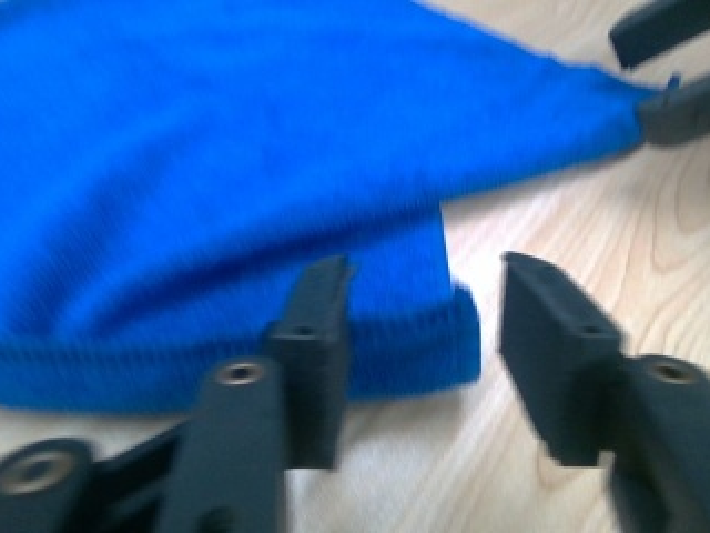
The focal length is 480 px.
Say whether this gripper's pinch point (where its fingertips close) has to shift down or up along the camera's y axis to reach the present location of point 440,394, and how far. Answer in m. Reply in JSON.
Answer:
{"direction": "down", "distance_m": 0.030}

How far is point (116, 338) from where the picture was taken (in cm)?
14.2

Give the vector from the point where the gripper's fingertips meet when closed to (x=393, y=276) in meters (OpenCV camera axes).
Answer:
(-0.002, -0.004, 0.050)

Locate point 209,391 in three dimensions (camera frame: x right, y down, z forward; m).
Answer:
(-0.020, 0.017, 0.067)

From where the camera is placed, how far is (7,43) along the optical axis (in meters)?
0.227

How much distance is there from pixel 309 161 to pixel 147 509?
150 millimetres

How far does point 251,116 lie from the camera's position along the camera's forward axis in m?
0.208

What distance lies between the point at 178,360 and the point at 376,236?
0.085m

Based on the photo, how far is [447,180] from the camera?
0.613ft

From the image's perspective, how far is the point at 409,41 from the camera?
25.3cm

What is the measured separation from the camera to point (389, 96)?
0.223m

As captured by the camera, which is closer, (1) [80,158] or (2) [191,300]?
(2) [191,300]

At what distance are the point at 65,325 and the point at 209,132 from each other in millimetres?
95

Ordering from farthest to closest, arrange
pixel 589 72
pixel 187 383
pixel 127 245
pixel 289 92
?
pixel 589 72 → pixel 289 92 → pixel 127 245 → pixel 187 383

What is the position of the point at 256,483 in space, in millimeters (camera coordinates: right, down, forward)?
(-10, 23, 52)

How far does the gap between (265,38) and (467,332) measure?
19.8 centimetres

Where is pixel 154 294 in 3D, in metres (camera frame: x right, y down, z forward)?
(-0.061, 0.008, 0.150)

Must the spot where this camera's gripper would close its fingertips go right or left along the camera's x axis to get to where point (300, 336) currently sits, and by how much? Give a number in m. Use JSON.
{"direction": "left", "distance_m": 0.023}

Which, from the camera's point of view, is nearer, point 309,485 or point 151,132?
point 309,485

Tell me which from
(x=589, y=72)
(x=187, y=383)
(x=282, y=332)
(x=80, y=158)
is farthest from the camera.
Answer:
(x=589, y=72)

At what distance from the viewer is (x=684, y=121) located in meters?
0.177

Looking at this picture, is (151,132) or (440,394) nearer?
(440,394)

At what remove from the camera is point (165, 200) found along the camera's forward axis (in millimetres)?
175

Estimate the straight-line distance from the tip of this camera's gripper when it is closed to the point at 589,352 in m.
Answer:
0.047

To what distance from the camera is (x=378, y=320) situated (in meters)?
0.113

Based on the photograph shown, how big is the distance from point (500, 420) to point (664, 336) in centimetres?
7.0

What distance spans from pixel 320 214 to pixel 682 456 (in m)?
0.137
